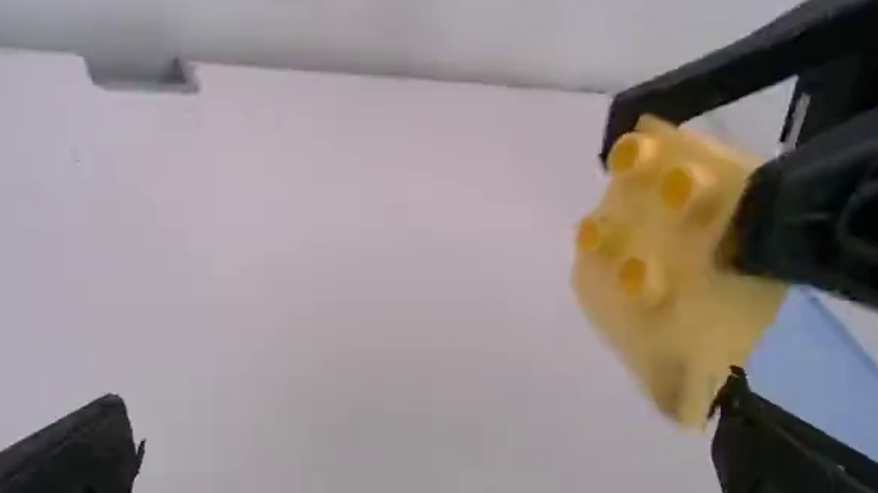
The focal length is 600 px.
What translation, sideways and vertical only, points the jaws at the small yellow block? Tell me briefly.
Adjust 0.038m to the right and 0.019m up.
I need the approach-axis distance from the fingertips to the small yellow block. Tell me briefly.
Looks like 0.011m.
